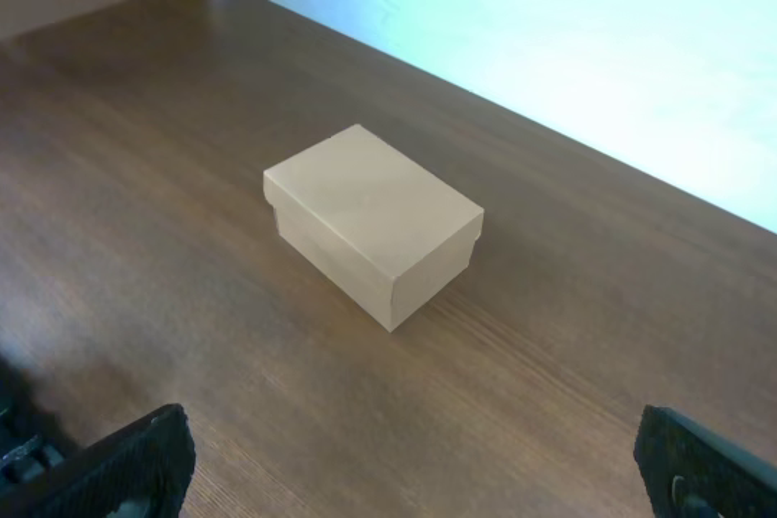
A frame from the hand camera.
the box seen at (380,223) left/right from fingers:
0.041 m left
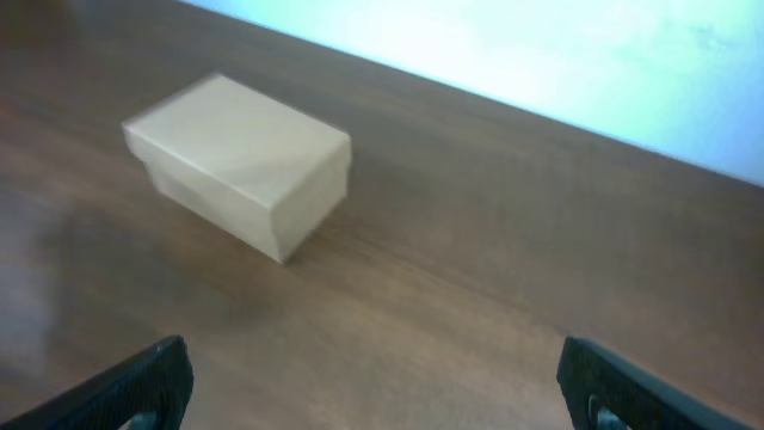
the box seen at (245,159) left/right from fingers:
0.137 m left
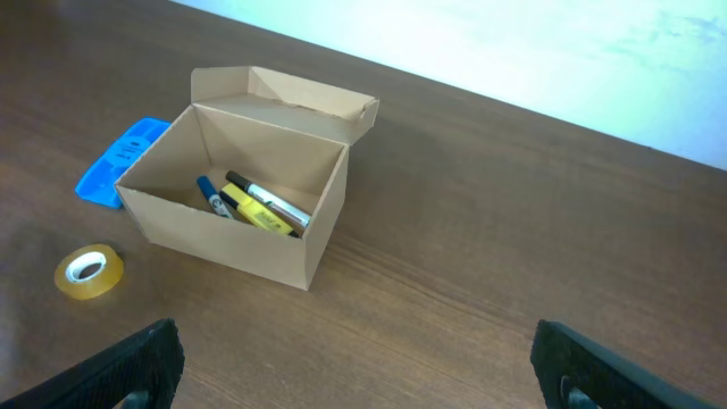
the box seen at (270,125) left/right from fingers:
0.103 m left
